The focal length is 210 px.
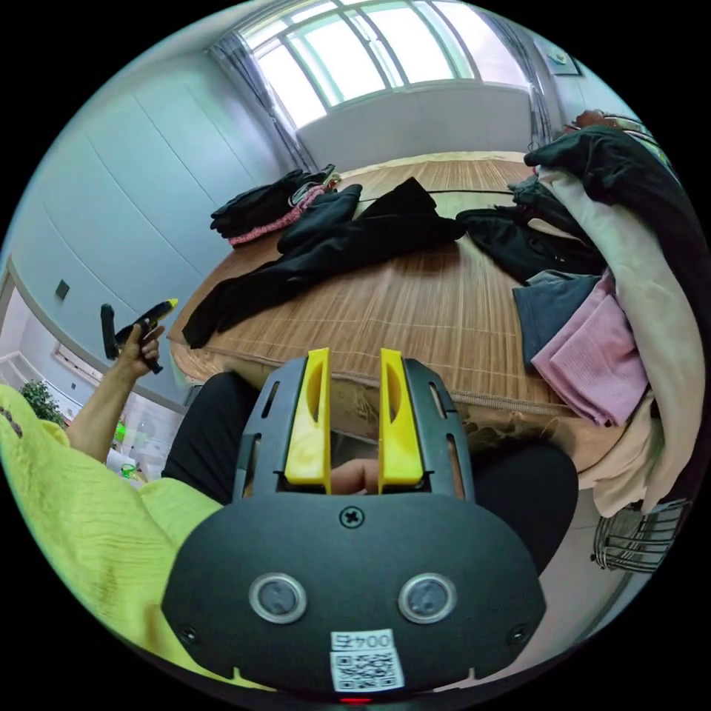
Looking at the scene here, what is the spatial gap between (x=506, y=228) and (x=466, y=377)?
0.420 m

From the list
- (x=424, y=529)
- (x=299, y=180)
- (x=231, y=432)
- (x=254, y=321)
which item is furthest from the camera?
(x=299, y=180)

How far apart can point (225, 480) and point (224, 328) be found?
47.8cm

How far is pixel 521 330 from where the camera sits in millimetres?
278

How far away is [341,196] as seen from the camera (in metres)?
0.667

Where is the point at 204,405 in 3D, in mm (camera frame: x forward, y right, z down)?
(413, -366, 107)

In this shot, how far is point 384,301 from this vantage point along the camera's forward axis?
413 mm

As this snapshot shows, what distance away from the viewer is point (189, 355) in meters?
0.731

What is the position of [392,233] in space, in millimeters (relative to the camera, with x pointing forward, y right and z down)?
(449, 88, -312)

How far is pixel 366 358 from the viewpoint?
14.08 inches

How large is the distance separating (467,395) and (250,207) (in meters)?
1.226

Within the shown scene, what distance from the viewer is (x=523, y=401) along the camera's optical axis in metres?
0.228

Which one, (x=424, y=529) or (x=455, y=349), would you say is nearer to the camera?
(x=424, y=529)

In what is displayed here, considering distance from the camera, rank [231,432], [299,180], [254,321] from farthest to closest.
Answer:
[299,180], [254,321], [231,432]

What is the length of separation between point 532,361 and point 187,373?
133.9 centimetres

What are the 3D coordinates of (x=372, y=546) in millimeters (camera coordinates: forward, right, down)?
(39, 4, 46)

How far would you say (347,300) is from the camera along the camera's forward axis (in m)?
0.452

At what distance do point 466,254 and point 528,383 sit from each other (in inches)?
12.95

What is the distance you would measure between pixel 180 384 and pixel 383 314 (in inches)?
52.25

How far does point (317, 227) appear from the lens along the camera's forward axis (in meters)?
0.610

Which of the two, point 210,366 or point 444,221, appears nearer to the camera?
point 444,221

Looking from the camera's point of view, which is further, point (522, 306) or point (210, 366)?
point (210, 366)

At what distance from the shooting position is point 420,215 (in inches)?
16.07
